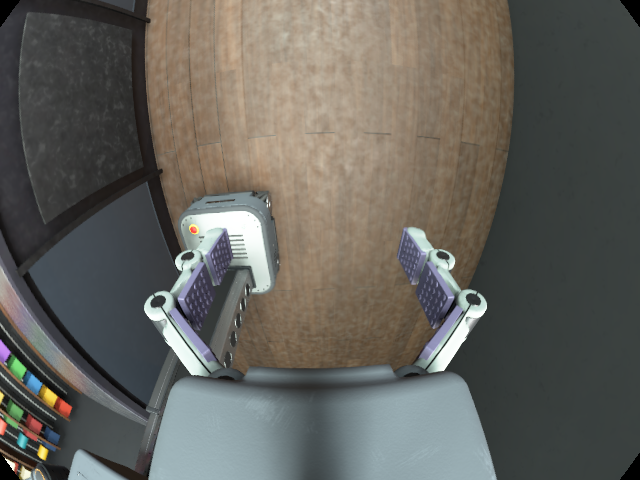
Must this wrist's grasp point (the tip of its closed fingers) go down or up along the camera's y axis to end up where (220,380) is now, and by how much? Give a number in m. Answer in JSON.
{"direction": "down", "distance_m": 0.033}

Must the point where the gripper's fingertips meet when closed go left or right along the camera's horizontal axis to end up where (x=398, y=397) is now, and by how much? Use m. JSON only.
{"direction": "right", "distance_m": 0.020}

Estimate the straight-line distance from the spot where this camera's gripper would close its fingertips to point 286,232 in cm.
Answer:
106.5

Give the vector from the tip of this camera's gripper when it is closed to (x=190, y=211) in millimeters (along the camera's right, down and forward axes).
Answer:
(-531, -119, 708)

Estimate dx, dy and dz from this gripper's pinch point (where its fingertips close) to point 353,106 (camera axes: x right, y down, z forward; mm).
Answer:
(148, -579, 741)

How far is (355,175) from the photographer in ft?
3.43

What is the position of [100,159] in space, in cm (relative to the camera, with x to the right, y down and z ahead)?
(-82.2, -30.1, 54.9)

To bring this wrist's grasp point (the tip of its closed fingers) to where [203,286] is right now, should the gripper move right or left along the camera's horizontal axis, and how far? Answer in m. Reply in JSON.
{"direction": "left", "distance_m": 0.053}

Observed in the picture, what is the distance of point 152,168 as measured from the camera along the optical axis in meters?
0.92

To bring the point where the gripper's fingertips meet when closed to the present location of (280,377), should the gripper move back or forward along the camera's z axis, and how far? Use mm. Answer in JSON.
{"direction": "back", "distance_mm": 90}

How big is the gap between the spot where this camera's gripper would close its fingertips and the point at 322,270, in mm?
1197

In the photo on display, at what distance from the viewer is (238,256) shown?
3.155 feet

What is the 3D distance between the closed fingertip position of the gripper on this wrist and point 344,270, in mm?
1210

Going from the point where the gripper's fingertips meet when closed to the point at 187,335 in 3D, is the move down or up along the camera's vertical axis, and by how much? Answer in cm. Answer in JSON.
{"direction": "down", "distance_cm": 3.2}

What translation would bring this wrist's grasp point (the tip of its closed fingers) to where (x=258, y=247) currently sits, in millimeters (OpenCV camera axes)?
(-253, 30, 801)

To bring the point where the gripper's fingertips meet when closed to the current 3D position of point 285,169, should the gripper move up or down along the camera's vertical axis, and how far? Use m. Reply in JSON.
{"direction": "up", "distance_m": 0.325}

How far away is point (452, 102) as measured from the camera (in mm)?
847

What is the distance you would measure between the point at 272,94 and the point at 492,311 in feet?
5.71

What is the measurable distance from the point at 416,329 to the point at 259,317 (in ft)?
4.05

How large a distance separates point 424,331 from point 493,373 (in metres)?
0.73
